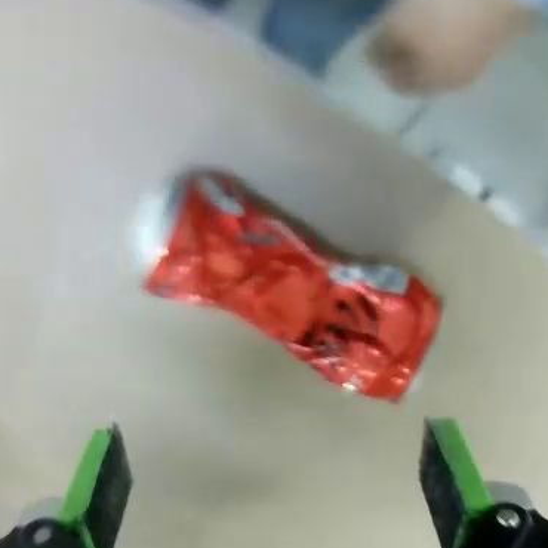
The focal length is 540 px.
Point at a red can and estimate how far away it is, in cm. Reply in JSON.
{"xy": [288, 291], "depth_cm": 20.5}
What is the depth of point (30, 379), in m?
0.26
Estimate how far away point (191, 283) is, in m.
0.20
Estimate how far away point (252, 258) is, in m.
0.20
